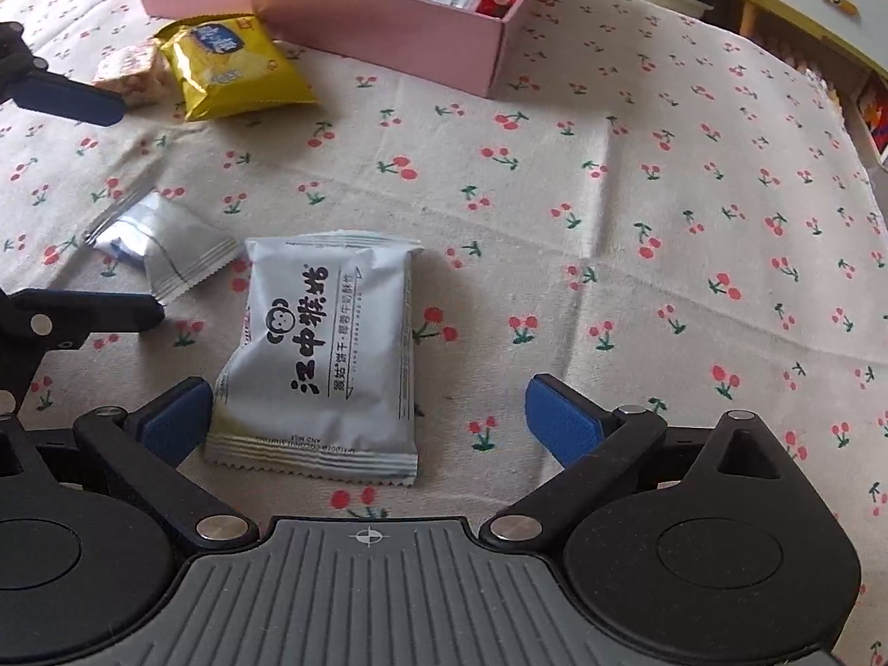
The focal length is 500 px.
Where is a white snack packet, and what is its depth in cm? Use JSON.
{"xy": [329, 355], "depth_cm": 14.4}
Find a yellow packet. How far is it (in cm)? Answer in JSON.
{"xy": [229, 67], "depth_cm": 21.5}
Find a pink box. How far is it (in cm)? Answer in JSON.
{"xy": [336, 20], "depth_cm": 23.8}
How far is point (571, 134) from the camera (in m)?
0.221
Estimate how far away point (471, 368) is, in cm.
15.4
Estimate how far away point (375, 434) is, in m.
0.135
